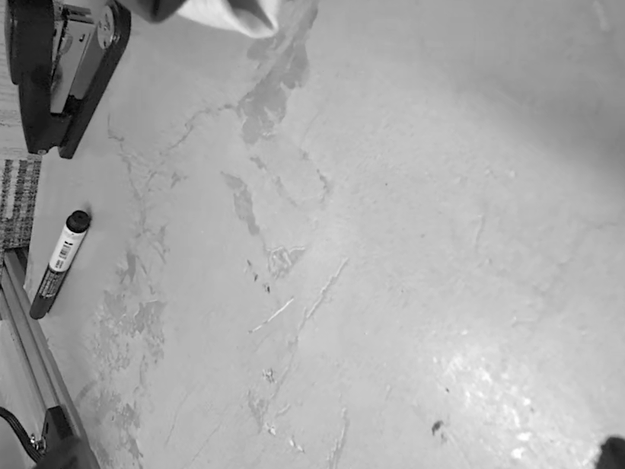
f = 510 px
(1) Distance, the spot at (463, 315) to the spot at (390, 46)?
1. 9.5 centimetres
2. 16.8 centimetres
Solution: 1
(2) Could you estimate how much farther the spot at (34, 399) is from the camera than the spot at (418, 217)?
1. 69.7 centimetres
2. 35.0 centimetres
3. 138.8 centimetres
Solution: 2
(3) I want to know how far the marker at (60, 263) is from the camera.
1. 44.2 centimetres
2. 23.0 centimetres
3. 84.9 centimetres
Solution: 1
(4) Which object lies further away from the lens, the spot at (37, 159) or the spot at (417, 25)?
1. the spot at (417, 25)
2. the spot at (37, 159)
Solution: 2
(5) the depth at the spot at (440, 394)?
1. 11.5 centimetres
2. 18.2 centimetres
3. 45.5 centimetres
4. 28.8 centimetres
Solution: 2
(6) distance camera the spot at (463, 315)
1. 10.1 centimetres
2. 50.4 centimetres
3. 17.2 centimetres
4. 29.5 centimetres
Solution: 3
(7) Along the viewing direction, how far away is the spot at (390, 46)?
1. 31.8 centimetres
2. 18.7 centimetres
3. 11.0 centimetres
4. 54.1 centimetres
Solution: 2
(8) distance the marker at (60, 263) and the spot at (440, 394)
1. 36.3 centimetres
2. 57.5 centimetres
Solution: 1
